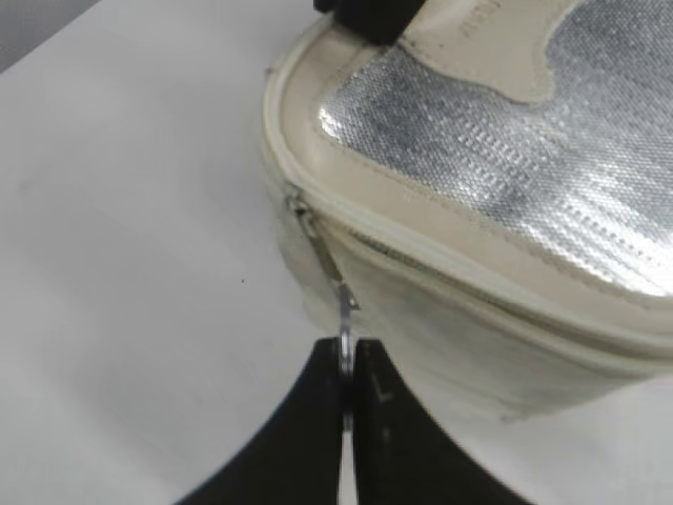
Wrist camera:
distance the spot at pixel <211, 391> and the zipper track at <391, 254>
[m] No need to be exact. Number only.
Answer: 0.15
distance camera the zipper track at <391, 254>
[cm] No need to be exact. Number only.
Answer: 13
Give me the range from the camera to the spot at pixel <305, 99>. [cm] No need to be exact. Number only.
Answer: 15
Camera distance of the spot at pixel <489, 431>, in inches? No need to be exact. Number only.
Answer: 9
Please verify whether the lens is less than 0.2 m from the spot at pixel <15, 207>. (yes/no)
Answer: no
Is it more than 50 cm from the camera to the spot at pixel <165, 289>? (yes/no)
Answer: no
